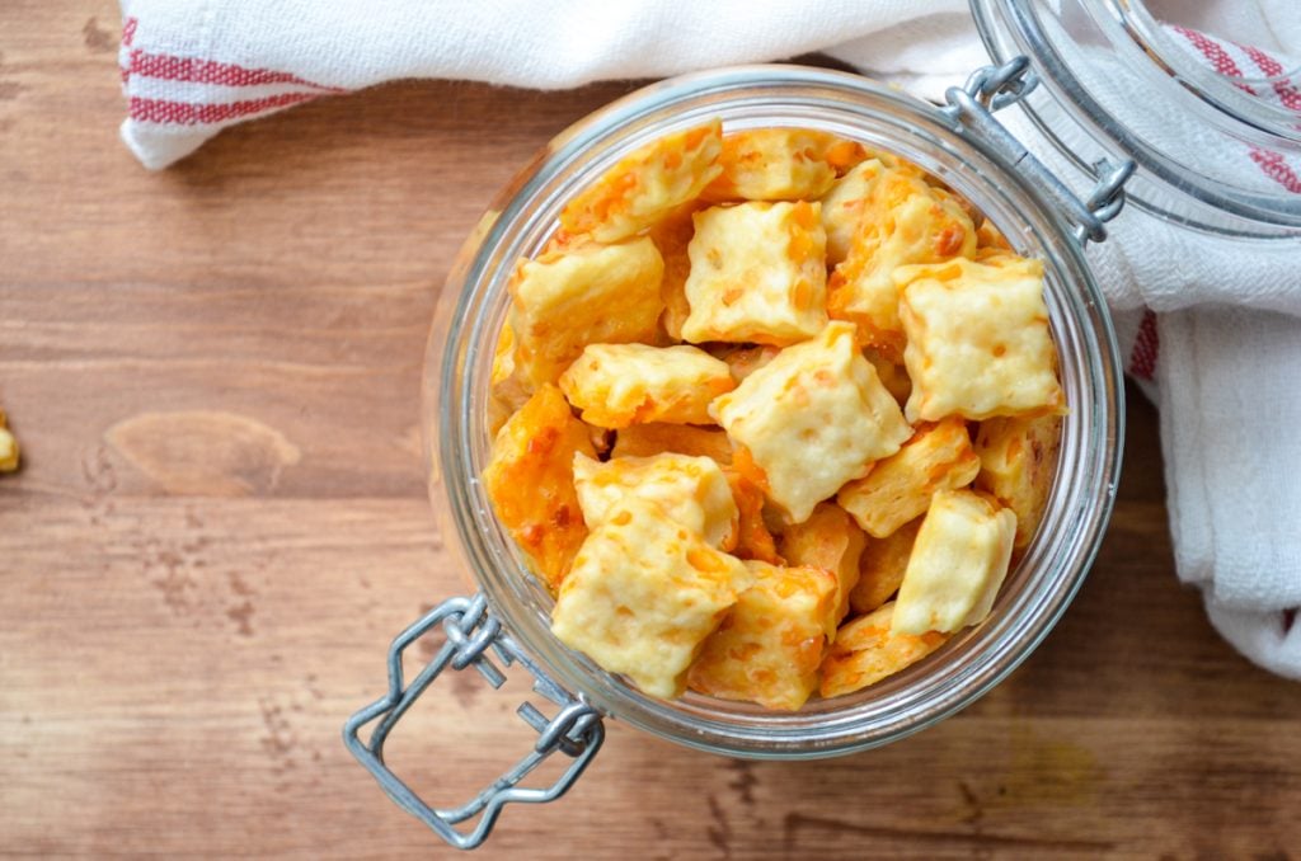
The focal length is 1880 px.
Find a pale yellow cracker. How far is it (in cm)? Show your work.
Position in the image: (646, 596)
Edge pixels: (591, 655), (700, 539)
Span in the image = √((700 - 591)² + (655 - 539)²) = 159 px
True span ≈ 2.3 cm
Distance from the camera = focal length × true span / span in the image = 1880 × 2.3 / 159 = 27.2 cm
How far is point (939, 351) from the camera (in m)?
0.27
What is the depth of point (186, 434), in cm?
35.2
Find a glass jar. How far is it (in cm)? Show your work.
Position in the image: (471, 429)
Edge pixels: (347, 735), (1116, 208)
Span in the image = √((1116 - 347)² + (735 - 208)²) = 932 px
True span ≈ 14.7 cm
Distance from the camera = focal length × true span / span in the image = 1880 × 14.7 / 932 = 29.7 cm
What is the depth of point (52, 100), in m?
0.35
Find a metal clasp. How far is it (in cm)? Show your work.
Position in the image: (461, 655)
Edge pixels: (388, 655), (571, 786)
Span in the image = √((571 - 388)² + (786 - 655)²) = 225 px
True span ≈ 3.6 cm
Distance from the camera = focal length × true span / span in the image = 1880 × 3.6 / 225 = 30.1 cm
